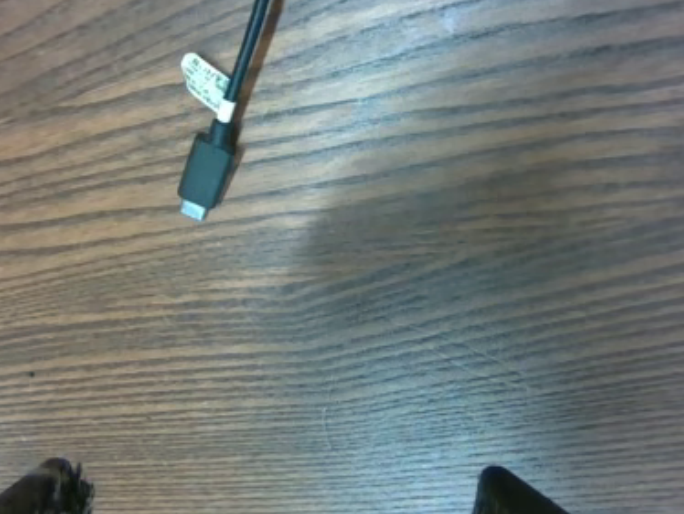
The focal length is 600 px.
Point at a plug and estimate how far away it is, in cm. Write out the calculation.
Position in the image: (213, 150)
Edge pixels: (186, 162), (229, 177)
Apparent size = sqrt((229 - 186)**2 + (177 - 162)**2) = 46 px
Actual size ~ 1.3 cm
Distance = focal length * actual size / apparent size = 600 * 1.3 / 46 = 17.0 cm
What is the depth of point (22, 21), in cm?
18.5
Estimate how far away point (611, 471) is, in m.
0.179
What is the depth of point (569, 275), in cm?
16.5
